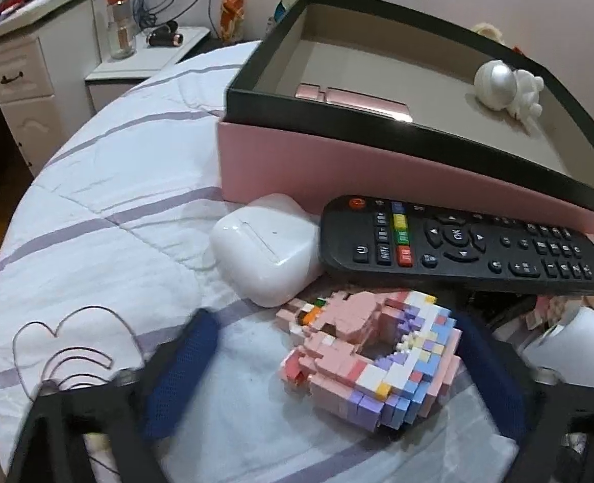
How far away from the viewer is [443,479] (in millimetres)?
84

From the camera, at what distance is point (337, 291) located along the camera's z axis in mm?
108

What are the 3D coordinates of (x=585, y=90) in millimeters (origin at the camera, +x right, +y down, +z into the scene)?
(1250, -658, 816)

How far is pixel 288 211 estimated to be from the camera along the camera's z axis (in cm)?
12.7

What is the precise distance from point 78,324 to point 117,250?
0.123ft

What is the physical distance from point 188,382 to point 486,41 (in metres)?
0.37

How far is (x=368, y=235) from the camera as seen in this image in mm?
114

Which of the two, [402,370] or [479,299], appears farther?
[479,299]

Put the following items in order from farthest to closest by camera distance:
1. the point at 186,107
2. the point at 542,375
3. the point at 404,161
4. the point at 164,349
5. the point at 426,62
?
the point at 426,62 → the point at 186,107 → the point at 404,161 → the point at 164,349 → the point at 542,375

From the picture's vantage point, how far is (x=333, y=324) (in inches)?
3.80

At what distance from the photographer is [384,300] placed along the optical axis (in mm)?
101

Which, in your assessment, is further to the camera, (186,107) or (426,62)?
(426,62)

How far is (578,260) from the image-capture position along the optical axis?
0.345 feet

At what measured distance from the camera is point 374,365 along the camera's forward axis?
0.272ft

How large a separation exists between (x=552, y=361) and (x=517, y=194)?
77mm

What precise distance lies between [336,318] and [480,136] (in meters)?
0.20

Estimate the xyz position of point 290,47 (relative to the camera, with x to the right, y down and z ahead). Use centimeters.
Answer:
(-0.8, -14.8, 21.0)

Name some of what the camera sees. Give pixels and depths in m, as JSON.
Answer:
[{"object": "black remote", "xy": [463, 244], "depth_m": 0.110}, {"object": "pastel pink-and-lilac brick model", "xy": [376, 364], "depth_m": 0.083}]
